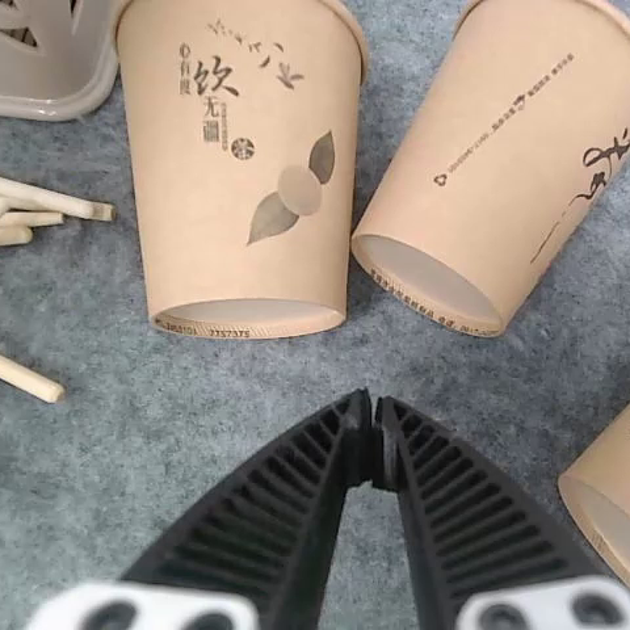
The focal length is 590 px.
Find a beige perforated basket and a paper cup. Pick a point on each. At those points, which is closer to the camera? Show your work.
Beige perforated basket: at (50, 55), depth ~ 18.6 cm
Paper cup: at (242, 88), depth ~ 14.7 cm
Compare the depths: 14.7 < 18.6
Answer: paper cup
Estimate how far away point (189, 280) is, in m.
0.140
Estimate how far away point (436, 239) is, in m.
0.150
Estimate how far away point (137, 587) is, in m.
0.076
